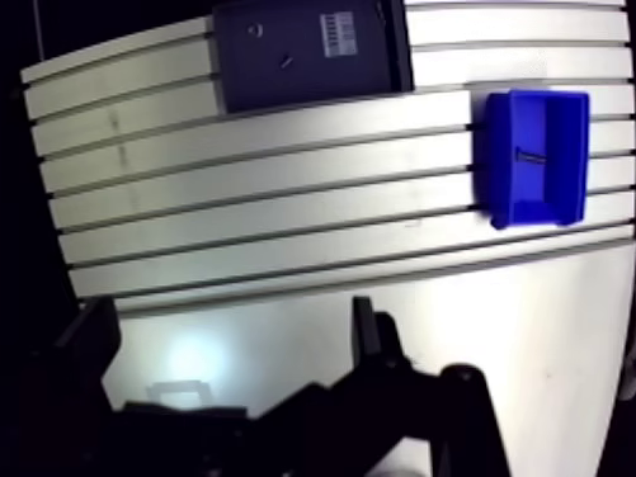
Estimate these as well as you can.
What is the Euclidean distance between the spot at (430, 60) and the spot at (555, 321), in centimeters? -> 39.4 cm.
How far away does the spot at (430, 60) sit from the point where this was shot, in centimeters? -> 53.0 cm.
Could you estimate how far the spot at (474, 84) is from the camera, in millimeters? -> 543 mm.
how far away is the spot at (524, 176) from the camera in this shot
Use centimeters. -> 57.1 cm.
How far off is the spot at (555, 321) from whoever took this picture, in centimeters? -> 62.2 cm.
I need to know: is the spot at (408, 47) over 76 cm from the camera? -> No.
